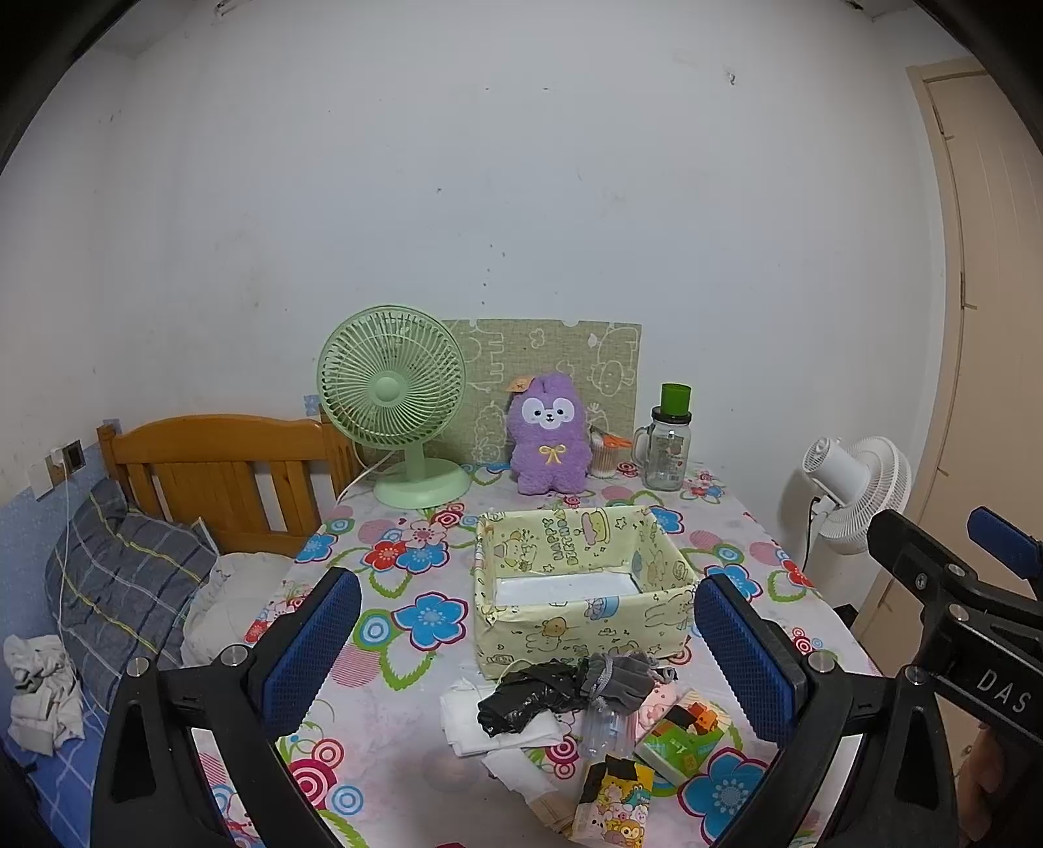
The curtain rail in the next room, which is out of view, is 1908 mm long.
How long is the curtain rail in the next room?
The curtain rail in the next room is 1908 mm long.
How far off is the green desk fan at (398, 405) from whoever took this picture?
Approx. 53.2 cm.
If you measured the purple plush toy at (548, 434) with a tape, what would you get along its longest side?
Approx. 21.8 cm.
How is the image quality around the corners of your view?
Dark, with wide-angle distortion.
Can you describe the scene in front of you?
A table with a colourful floral cover stands against a plain pale wall, with a fan, a plush toy, a glass jar and an open patterned box on it. Several small items, including a black crumpled bundle and some packets, lie in front of the box. A bed with a wooden headboard is on the left, and a white fan and a door are on the right.
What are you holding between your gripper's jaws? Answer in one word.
Nothing
